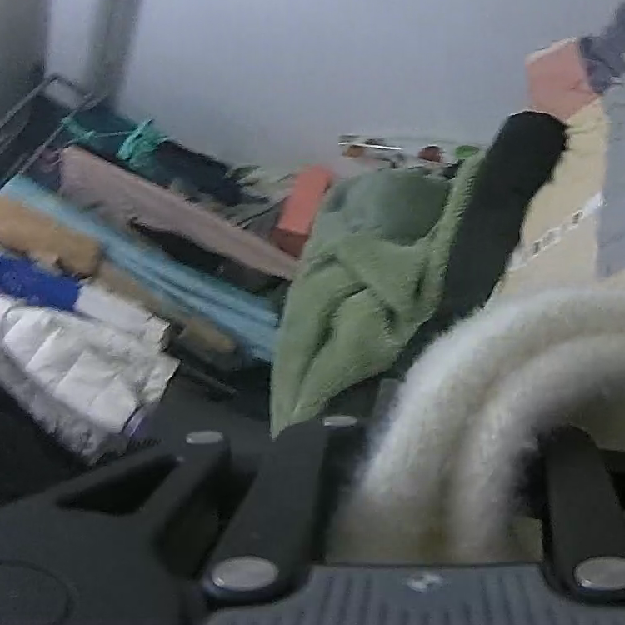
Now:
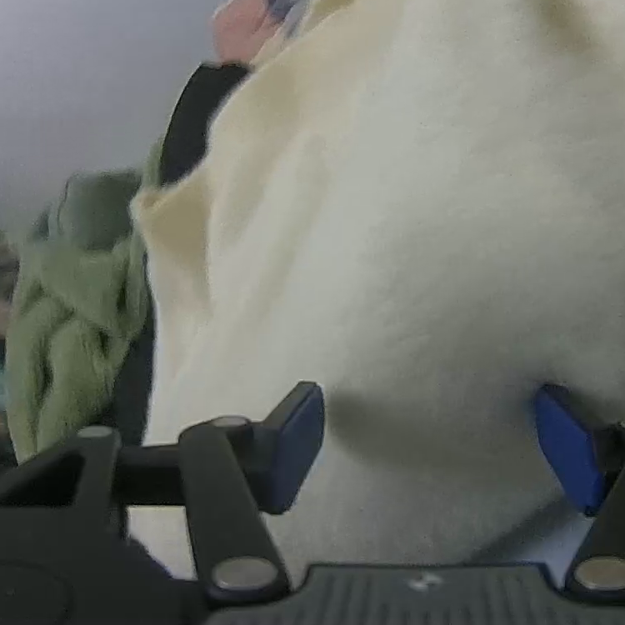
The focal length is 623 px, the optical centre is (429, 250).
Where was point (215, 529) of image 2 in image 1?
on the gripper
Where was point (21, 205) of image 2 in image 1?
[280, 147]
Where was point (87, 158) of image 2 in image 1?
[353, 119]
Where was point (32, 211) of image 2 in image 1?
[292, 159]
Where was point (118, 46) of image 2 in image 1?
[404, 26]
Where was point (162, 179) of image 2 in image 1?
[475, 200]
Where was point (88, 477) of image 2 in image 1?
on the gripper
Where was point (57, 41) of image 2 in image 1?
[345, 9]
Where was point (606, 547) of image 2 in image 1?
on the gripper
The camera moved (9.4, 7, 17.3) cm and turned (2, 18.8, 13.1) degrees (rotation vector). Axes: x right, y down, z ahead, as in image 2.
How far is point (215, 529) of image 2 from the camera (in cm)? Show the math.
Match in image 1: it moves with the camera, so can't triangulate
Estimated depth ≈ 6.5 cm
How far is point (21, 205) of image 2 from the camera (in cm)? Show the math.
Match in image 1: (280, 147)
Lens distortion: too large to triangulate
Estimated depth ≈ 205.6 cm
